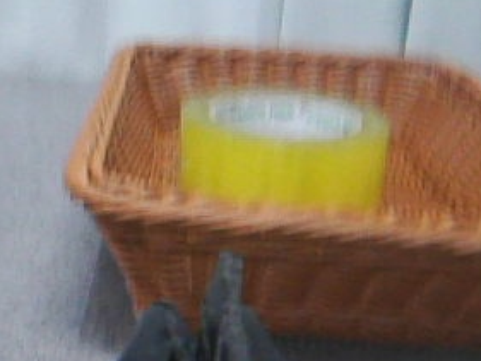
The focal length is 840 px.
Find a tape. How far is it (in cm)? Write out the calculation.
Pixel: (295, 149)
Opposite edges: (183, 140), (386, 156)
Apparent size = √((386 − 183)² + (156 − 140)²) = 204 px
Physical size ≈ 10.3 cm
Depth = focal length × physical size ÷ apparent size = 840 × 10.3 ÷ 204 = 42.4 cm
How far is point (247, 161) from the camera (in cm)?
40.1
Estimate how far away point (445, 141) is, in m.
0.536
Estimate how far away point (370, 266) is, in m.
0.311
